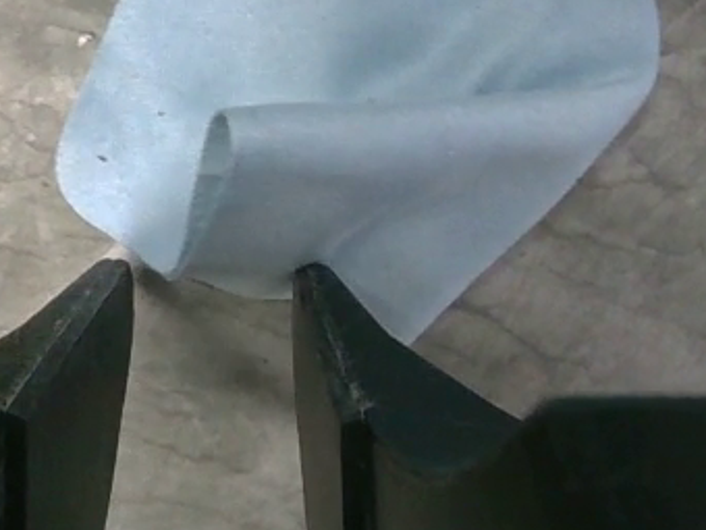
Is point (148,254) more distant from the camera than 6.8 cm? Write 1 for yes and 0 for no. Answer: 1
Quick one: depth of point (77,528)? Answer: Roughly 10.3 cm
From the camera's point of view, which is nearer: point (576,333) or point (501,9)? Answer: Point (501,9)
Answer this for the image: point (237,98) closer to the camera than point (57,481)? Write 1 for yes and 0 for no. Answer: 0
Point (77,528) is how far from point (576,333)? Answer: Roughly 9.5 cm
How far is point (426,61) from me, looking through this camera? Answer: Roughly 13.8 cm
